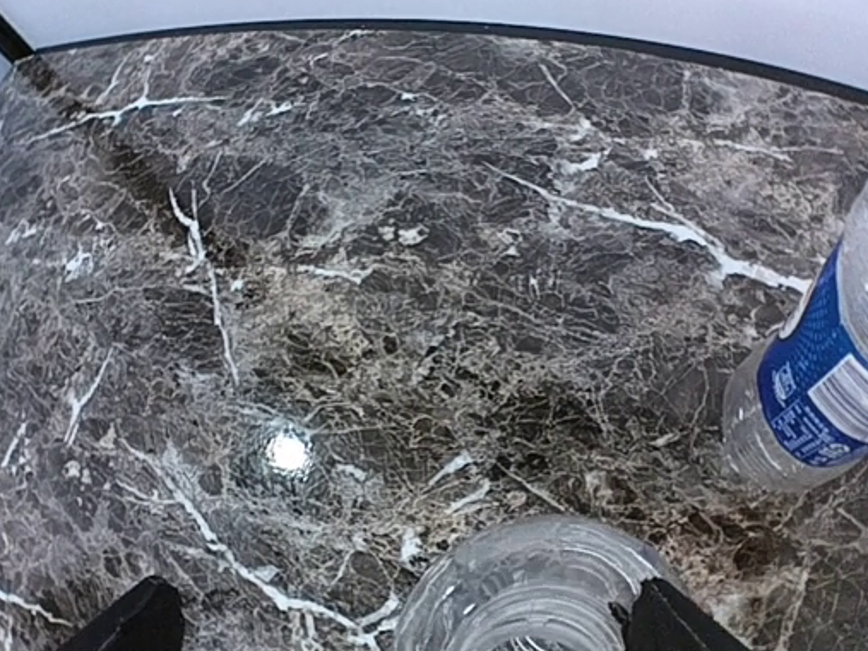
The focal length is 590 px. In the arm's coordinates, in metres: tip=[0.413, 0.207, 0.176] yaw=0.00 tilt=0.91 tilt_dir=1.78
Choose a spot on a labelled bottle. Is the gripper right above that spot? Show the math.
Labelled bottle: at (862, 370)
Going straight down, the gripper lands at: (502, 592)
Offset right in the image ≈ 0.107 m
Offset up in the image ≈ 0.043 m
Image right, in the arm's axes = (cos(yaw), sin(yaw)) = (cos(0.00), sin(0.00)) = (1.000, 0.000)
Image up, in the arm's axes = (-sin(yaw), cos(yaw)) = (0.000, 1.000)
Move = offset right × image right + offset up × image up = 0.107 × (1.000, 0.000) + 0.043 × (0.000, 1.000) = (0.107, 0.043) m
Goal = tip + move = (0.413, 0.207) + (0.107, 0.043) = (0.520, 0.250) m
Length of the move = √(0.107² + 0.043²) = 0.115 m
Lined up (within 0.02 m)? 0.115 ≥ 0.02, so no
